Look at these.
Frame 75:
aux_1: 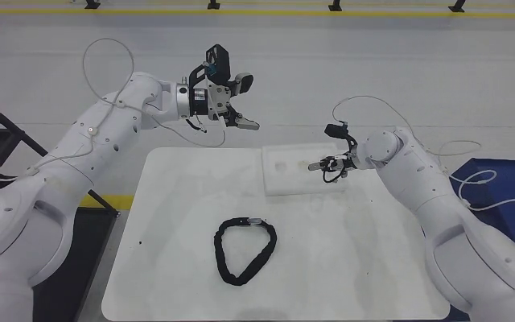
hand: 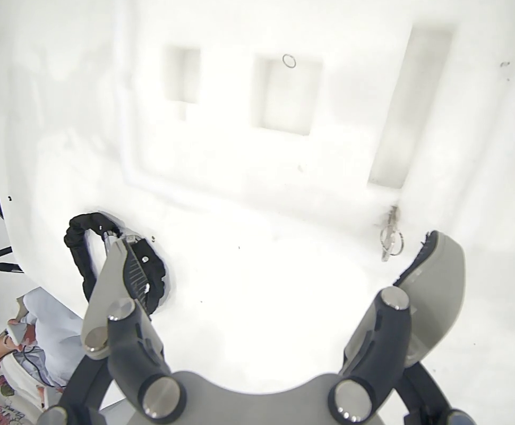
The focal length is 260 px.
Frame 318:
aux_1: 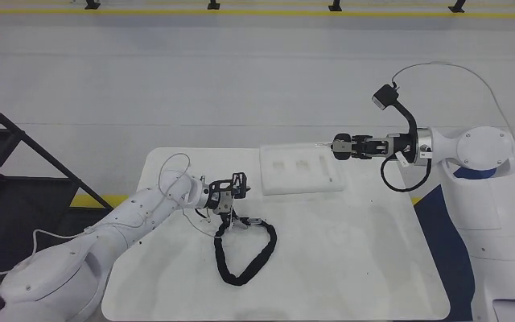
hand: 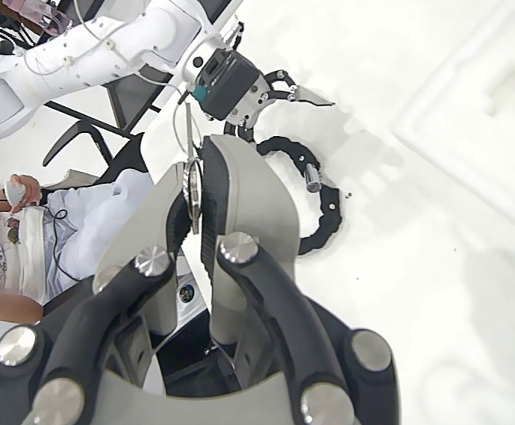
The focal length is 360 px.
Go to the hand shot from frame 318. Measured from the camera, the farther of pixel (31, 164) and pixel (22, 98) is pixel (31, 164).
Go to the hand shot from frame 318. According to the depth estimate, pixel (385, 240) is 462 mm from the camera.
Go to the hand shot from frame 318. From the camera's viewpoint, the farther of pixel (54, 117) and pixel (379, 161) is pixel (54, 117).
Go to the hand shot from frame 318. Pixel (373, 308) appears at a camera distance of 457 mm.
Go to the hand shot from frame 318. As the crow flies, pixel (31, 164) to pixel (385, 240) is 3386 mm.
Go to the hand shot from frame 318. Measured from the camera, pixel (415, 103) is 423 mm away.
